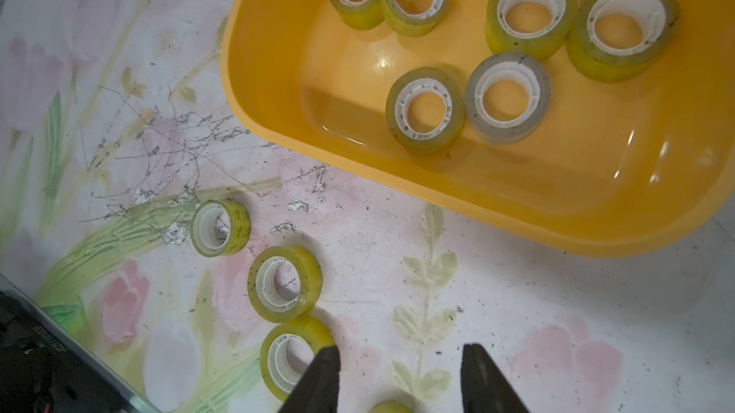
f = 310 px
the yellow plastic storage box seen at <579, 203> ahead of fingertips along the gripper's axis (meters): 0.095
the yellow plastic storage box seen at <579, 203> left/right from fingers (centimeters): 10.5 to the right
